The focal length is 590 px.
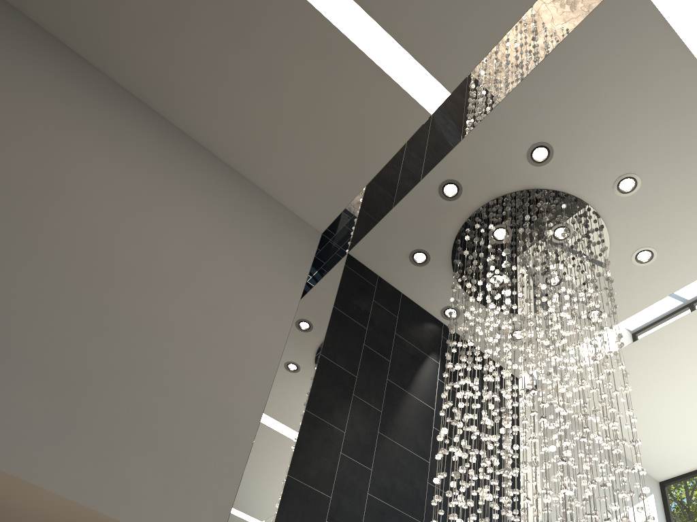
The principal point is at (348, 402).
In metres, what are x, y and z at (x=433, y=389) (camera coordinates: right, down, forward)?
(0.77, -0.11, 5.29)

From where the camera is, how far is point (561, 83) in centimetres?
399

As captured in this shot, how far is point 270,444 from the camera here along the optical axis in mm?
3928

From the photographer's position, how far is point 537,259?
167 inches

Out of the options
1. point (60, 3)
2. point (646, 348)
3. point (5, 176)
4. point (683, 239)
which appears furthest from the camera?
point (646, 348)

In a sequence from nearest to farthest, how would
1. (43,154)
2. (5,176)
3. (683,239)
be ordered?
1. (5,176)
2. (43,154)
3. (683,239)

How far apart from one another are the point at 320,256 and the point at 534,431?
2.70 m

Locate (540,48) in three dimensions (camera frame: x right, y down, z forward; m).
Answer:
(1.25, -2.32, 3.84)

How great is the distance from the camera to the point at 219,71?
4.30 meters

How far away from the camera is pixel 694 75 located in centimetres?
382

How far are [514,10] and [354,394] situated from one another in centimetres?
277

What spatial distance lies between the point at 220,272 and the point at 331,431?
4.69 ft

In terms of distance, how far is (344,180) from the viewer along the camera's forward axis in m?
4.82

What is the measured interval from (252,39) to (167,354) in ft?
7.59

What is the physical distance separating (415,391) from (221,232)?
81.4 inches

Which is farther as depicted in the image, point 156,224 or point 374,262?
point 374,262

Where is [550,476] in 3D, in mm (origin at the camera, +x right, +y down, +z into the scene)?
(2014, 743, 5857)

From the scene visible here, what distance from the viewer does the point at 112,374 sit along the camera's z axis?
136 inches

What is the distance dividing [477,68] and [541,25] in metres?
0.46

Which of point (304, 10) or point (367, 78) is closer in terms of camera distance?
point (304, 10)

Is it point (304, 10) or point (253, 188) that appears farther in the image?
point (253, 188)

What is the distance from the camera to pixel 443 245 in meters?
5.15

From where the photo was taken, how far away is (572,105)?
408cm
